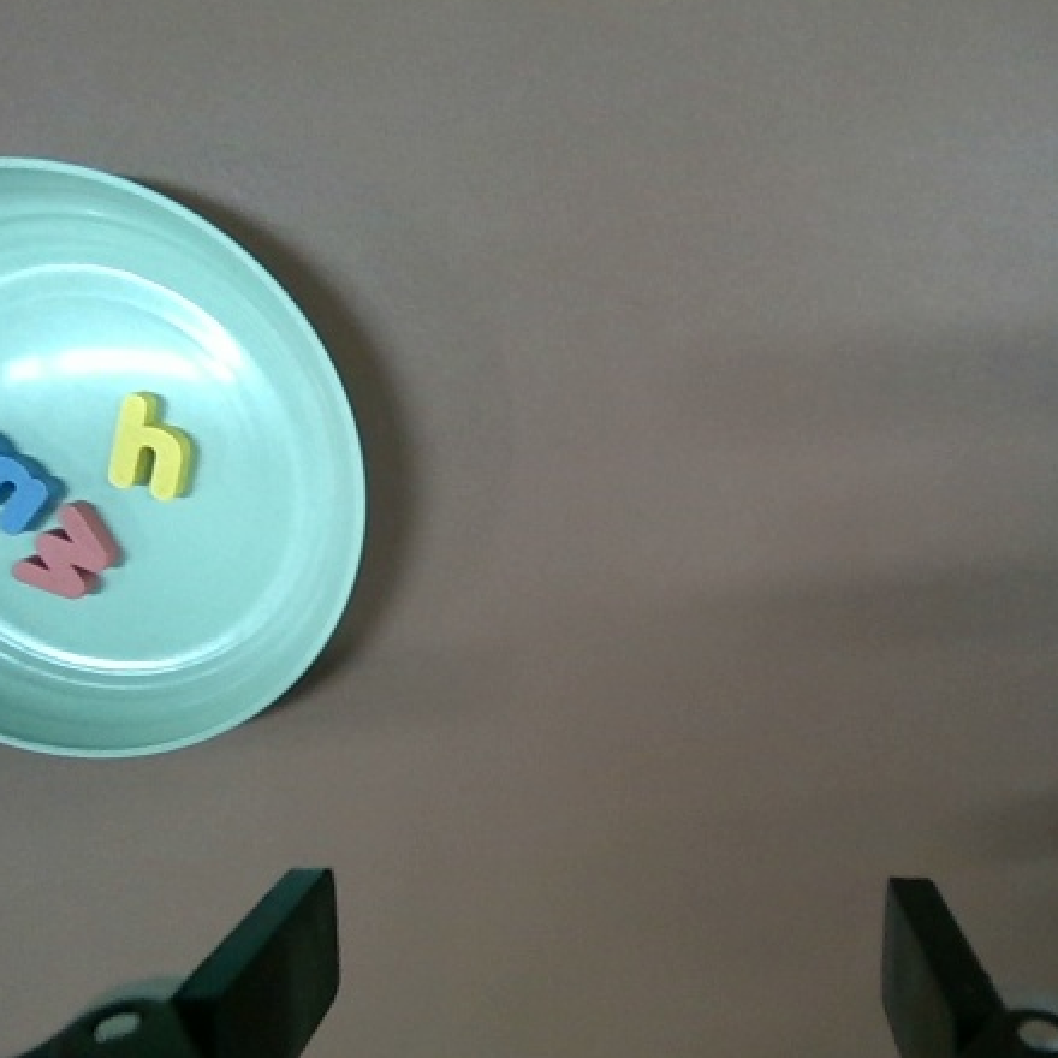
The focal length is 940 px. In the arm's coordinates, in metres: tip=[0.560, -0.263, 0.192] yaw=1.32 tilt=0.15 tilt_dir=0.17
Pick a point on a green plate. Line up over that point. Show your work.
Green plate: pixel (63, 289)
Going straight down, the gripper lands at: (612, 619)
Error right in the picture ~ -0.179 m
Error up in the picture ~ 0.123 m
Picture right, in the arm's axes = (cos(yaw), sin(yaw)) = (cos(1.32), sin(1.32)) = (0.248, 0.969)
Picture up, in the arm's axes = (-sin(yaw), cos(yaw)) = (-0.969, 0.248)
Move = error right * picture right + error up * picture up = -0.179 * (0.248, 0.969) + 0.123 * (-0.969, 0.248) = (-0.164, -0.143) m
Goal = tip + move = (0.560, -0.263) + (-0.164, -0.143) = (0.396, -0.406) m
Length of the move = sqrt((-0.164)**2 + (-0.143)**2) = 0.218 m
Lined up before moving (within 0.02 m)? 0.218 >= 0.02, so no
